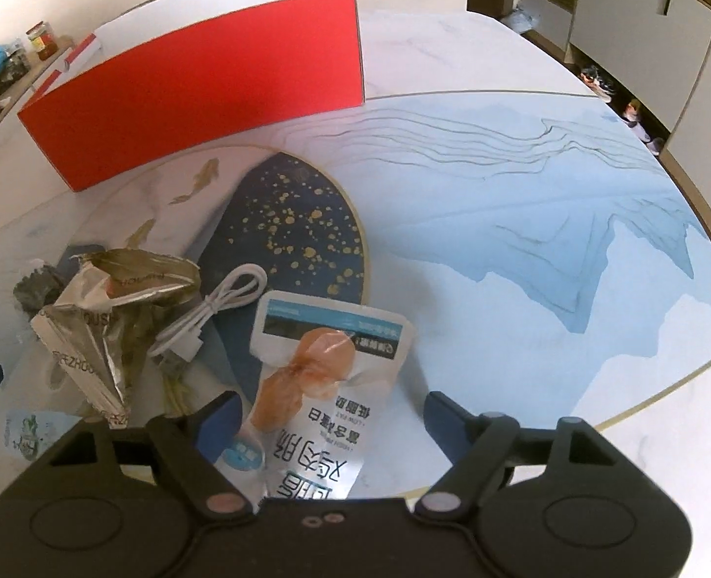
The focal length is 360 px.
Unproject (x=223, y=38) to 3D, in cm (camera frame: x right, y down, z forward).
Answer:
(-8.8, -17.6, 19.8)

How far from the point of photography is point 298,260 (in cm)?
20.9

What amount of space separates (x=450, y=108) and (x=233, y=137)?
185 mm

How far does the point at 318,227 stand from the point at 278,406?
120 millimetres

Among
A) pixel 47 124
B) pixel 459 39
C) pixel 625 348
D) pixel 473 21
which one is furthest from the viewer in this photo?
pixel 473 21

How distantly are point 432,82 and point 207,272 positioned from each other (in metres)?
0.27

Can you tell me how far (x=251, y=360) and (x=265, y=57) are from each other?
211mm

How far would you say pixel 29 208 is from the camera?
10.74 inches

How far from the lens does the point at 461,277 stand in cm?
19.8

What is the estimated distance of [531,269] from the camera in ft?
0.65

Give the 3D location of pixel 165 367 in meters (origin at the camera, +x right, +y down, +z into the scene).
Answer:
(-0.101, 0.041, 0.173)

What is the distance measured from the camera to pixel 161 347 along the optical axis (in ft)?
0.55

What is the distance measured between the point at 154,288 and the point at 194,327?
1.20 inches

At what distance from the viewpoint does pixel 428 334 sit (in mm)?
183

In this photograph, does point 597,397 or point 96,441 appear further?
point 597,397

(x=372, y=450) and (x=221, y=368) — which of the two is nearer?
(x=372, y=450)

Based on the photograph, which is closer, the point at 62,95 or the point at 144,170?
the point at 62,95

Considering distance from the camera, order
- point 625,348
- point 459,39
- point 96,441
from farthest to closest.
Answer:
point 459,39 > point 625,348 > point 96,441

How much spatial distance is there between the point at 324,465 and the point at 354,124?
0.25 meters

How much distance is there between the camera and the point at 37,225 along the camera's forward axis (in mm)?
256

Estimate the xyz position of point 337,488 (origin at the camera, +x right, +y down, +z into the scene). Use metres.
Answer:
(-0.006, 0.075, 0.123)

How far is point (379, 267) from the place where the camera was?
0.20m

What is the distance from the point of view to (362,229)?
0.715ft
